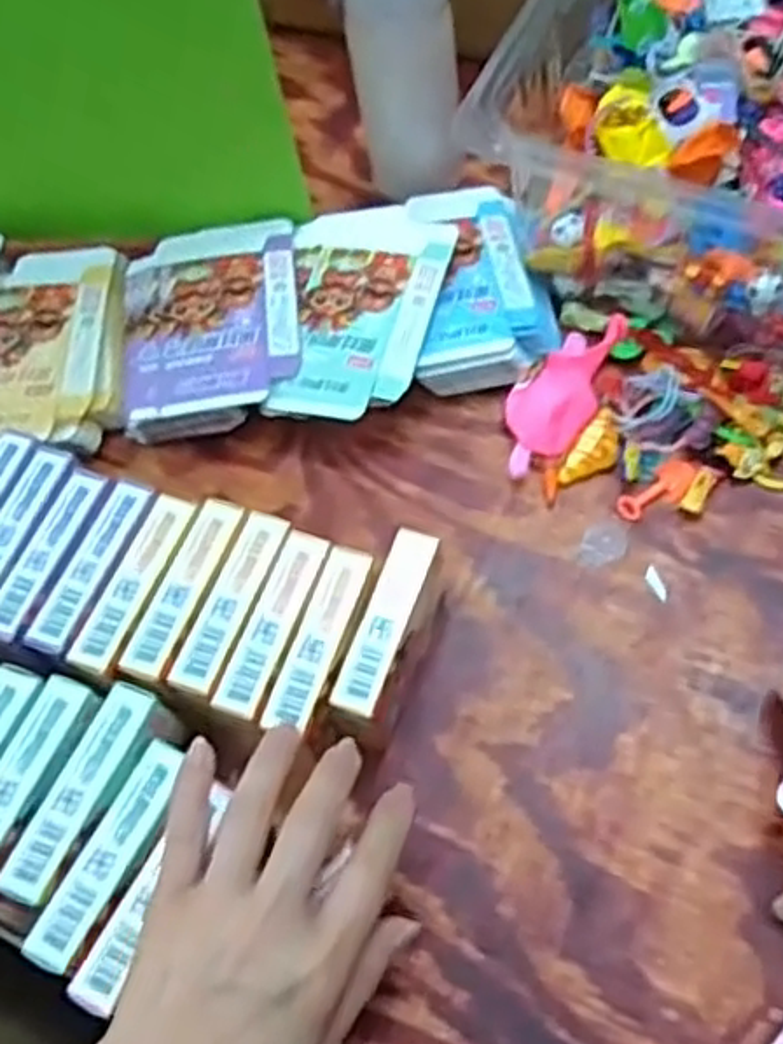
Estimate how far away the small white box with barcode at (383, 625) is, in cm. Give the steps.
Edges: (433, 536), (349, 736)
Real span ≈ 10.8 cm
Span in the image = √((433 - 349)² + (736 - 536)²) = 217 px
Focal length ≈ 970 px
Depth = focal length · real span / span in the image = 970 · 10.8 / 217 = 48.3 cm
